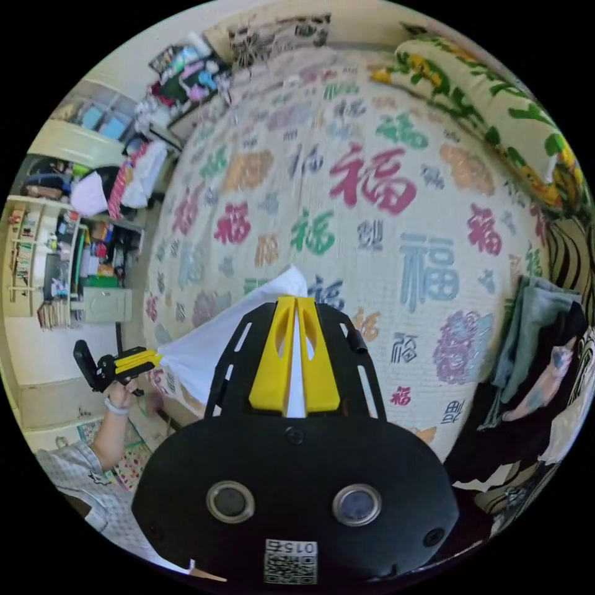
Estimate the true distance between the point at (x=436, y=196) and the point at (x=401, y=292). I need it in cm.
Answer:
25.4 centimetres.
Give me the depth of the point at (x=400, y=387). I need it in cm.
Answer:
31.8 centimetres.
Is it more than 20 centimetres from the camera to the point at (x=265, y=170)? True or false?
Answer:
True.
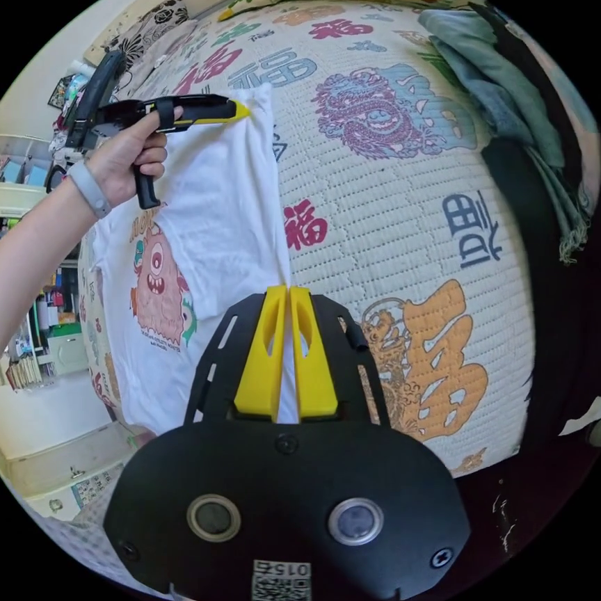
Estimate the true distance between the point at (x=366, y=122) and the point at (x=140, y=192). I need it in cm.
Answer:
27.3 centimetres.
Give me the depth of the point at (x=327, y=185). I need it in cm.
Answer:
16.6 centimetres.
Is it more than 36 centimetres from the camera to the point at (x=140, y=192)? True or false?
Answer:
False.
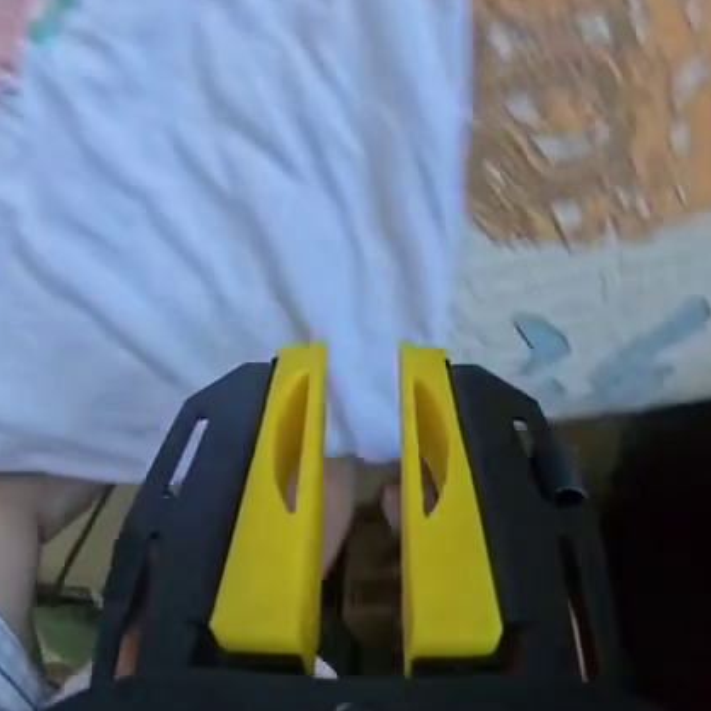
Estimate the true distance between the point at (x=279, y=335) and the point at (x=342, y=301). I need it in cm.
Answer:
3.8 centimetres.
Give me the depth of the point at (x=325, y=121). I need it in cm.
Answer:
18.6 centimetres.
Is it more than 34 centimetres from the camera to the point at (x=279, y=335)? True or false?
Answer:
False.
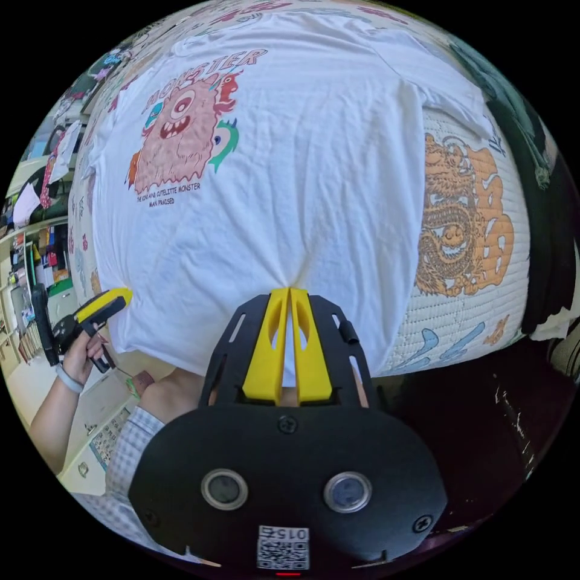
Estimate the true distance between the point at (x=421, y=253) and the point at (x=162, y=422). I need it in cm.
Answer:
56.6 centimetres.
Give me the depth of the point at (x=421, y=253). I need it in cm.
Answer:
12.5 centimetres.
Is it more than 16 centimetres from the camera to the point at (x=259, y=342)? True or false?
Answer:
False.
